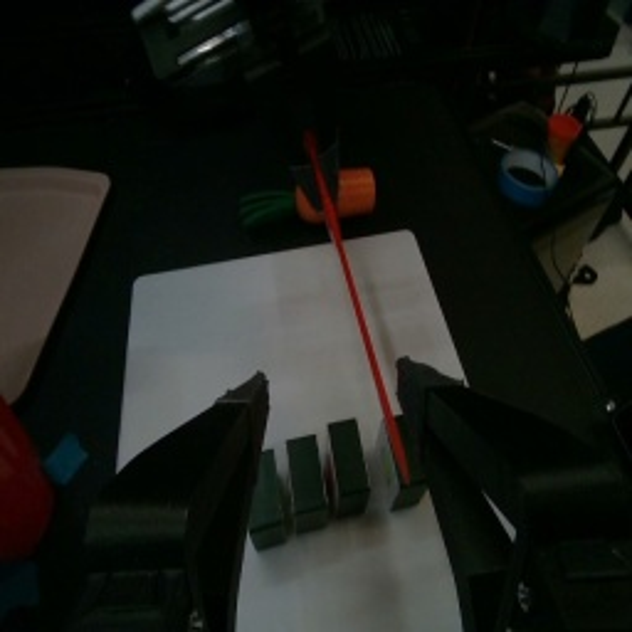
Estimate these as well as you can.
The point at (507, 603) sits eight centimetres from the camera.
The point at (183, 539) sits seven centimetres from the camera.
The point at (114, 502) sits seven centimetres from the camera.
